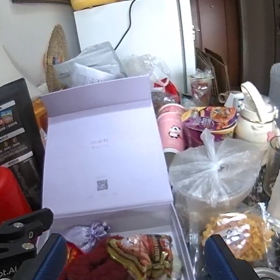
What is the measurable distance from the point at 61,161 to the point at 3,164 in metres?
0.117

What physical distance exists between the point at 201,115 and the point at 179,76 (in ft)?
1.702

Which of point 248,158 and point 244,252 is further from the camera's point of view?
point 248,158

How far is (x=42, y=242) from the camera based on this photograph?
0.319 metres

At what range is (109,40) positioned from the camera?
0.943 metres

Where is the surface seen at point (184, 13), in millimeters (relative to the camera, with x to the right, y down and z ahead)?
(192, -553, 872)

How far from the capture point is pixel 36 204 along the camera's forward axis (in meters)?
0.422

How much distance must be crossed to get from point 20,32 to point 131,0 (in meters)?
0.473

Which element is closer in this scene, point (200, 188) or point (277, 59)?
point (200, 188)

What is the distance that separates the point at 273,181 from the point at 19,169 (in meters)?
0.498

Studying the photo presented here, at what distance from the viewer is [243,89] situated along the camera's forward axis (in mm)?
485

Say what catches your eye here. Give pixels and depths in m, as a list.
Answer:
- crumpled snack wrapper (144, 253): 0.258 m
- lilac sachet (90, 235): 0.335 m
- dark red fluffy scrunchie (96, 272): 0.259 m

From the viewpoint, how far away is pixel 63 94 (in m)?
0.442

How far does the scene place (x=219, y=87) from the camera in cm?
107.5

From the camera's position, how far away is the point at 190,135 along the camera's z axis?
501 mm

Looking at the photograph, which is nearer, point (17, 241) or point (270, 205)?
point (17, 241)

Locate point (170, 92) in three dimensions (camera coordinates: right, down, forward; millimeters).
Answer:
(105, -166, 786)

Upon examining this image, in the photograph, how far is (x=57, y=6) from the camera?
90.6cm
